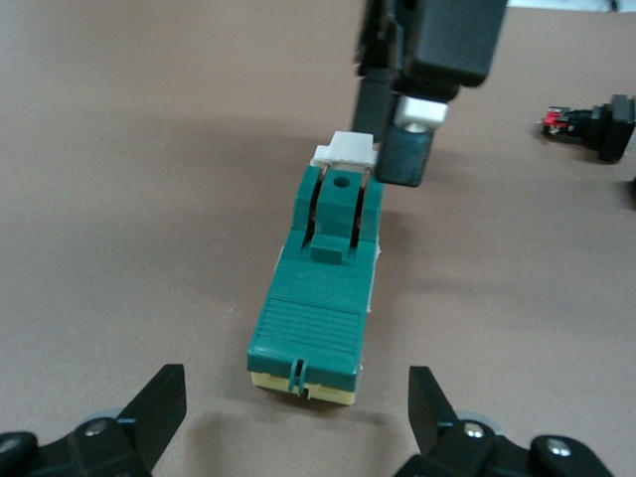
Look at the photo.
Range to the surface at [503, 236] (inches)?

9.1

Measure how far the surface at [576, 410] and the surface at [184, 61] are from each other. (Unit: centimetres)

43.5

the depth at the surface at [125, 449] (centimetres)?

9.6

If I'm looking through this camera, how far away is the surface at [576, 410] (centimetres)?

16.0

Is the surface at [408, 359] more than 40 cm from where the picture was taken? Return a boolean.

False

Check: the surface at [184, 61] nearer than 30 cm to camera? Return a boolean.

False

